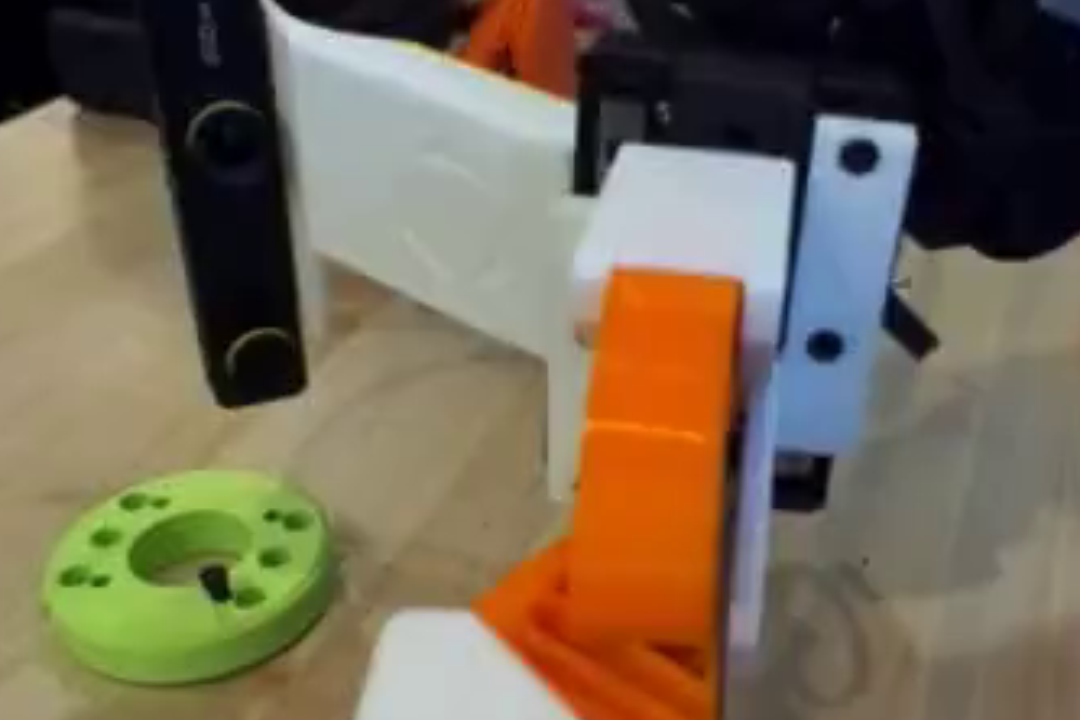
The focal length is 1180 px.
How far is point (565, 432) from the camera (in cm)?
25.8
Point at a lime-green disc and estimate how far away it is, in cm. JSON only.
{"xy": [189, 585], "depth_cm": 40.1}
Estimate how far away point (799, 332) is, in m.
0.235
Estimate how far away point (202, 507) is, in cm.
40.5
